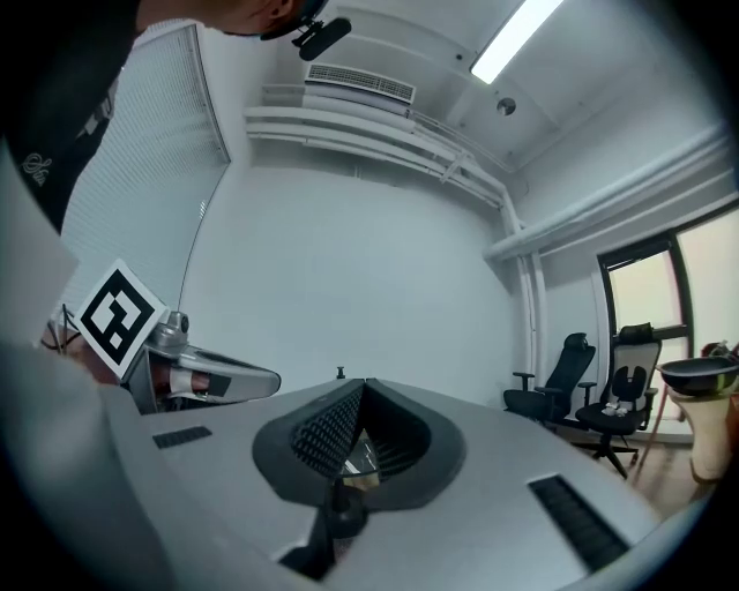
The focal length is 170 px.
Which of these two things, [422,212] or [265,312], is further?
[422,212]

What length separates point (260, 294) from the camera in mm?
1159

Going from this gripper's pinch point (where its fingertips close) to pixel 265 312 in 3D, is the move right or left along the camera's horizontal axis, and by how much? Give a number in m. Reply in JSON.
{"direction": "left", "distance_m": 0.735}

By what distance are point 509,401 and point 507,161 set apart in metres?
2.721

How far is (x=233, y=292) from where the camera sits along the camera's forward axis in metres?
1.099

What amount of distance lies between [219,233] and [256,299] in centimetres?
65.9

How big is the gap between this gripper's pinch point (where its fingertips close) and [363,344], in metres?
1.234

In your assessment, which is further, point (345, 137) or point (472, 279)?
point (472, 279)

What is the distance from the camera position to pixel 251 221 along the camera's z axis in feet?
4.058

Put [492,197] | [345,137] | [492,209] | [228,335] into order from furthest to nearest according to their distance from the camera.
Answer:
1. [492,209]
2. [492,197]
3. [345,137]
4. [228,335]

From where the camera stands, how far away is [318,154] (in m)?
1.543

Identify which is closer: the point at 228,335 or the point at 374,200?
the point at 228,335

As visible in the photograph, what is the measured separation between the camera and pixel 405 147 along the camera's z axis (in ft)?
4.624

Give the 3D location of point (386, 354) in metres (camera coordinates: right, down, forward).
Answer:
(0.140, 0.484, 1.323)

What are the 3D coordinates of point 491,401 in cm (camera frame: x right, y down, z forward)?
(135.8, 119.3, 151.5)

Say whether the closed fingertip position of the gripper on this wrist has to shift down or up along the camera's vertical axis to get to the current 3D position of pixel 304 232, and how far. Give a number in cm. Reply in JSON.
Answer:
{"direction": "up", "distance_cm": 55.1}

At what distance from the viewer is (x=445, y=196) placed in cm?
187.5

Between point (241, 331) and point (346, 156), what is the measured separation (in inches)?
77.99

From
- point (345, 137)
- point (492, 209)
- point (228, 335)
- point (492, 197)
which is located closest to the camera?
point (228, 335)

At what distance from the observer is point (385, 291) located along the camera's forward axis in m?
1.423

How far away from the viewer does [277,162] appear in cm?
140.6

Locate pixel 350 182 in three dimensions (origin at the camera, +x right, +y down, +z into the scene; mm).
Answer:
(-177, -1094, 1558)

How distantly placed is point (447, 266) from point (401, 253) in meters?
0.517

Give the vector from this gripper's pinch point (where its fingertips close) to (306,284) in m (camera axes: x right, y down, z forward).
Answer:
(-0.457, -0.119, 1.162)

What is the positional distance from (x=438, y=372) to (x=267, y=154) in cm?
274.2

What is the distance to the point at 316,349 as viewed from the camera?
1197 millimetres

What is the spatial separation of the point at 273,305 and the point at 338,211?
96.1 cm
